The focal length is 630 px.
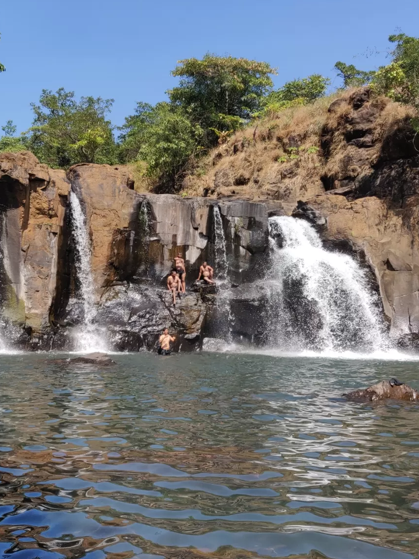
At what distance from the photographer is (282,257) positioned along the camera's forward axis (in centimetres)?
2376

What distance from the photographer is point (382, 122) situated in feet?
93.8

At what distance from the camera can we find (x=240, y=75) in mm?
37202

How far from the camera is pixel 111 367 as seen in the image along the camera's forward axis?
14.8 m

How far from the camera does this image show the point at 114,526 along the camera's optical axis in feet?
14.6

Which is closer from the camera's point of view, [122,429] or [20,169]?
[122,429]

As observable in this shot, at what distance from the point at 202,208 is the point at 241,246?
2.23 m

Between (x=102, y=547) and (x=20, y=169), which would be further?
(x=20, y=169)

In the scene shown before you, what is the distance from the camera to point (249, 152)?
112 ft

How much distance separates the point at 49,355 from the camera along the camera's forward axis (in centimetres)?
1821

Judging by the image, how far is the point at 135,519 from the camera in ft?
15.1

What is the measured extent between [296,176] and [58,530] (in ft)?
92.6

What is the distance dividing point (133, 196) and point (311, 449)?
1788cm

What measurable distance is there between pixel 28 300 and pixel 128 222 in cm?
469

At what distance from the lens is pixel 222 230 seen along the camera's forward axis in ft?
79.3

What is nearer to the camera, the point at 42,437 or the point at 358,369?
the point at 42,437

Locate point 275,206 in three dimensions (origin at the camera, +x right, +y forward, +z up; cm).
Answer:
(272, 2592, 303)

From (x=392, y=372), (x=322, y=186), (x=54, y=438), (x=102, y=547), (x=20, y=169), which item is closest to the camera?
(x=102, y=547)

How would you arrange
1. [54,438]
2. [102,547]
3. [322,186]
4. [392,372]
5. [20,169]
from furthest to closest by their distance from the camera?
[322,186], [20,169], [392,372], [54,438], [102,547]

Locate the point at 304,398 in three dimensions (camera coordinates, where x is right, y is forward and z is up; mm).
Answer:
(1543, 10359, -1929)

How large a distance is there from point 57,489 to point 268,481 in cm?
182

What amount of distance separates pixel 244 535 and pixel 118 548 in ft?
2.90

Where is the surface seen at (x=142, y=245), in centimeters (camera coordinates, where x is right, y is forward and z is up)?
(-254, 2359, 128)
